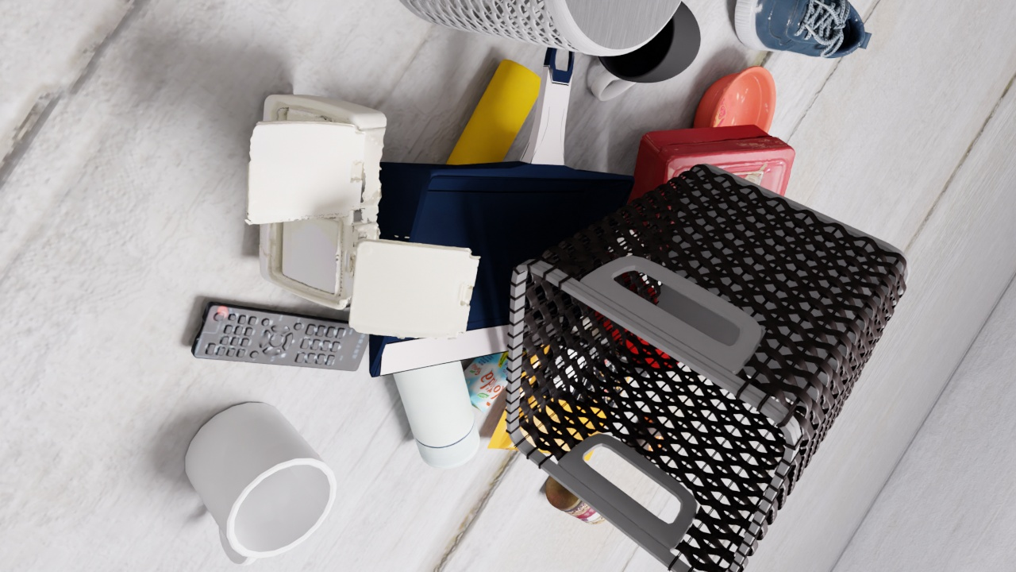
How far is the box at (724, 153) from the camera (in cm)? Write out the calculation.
Opposite edges: (635, 164), (795, 158)
Real size across the line of sight ≈ 18.0 cm
Size in pixels = √((795 - 635)² + (164 - 158)²) = 160 px
Focal length ≈ 730 px
Distance = focal length · real size / size in pixels = 730 · 18.0 / 160 = 82.1 cm
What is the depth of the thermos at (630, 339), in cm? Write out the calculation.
Opposite edges: (632, 272), (652, 369)
Real size across the line of sight ≈ 12.1 cm
Size in pixels = √((652 - 632)² + (369 - 272)²) = 99 px
Distance = focal length · real size / size in pixels = 730 · 12.1 / 99 = 89.2 cm
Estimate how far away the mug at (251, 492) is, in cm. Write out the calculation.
Opposite edges: (226, 408), (296, 546)
Real size across the line of sight ≈ 12.7 cm
Size in pixels = √((296 - 226)² + (546 - 408)²) = 155 px
Distance = focal length · real size / size in pixels = 730 · 12.7 / 155 = 59.8 cm
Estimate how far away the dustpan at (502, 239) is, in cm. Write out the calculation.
Opposite edges: (380, 190), (631, 190)
Real size across the line of sight ≈ 20.9 cm
Size in pixels = 631 - 380 = 251 px
Distance = focal length · real size / size in pixels = 730 · 20.9 / 251 = 60.8 cm
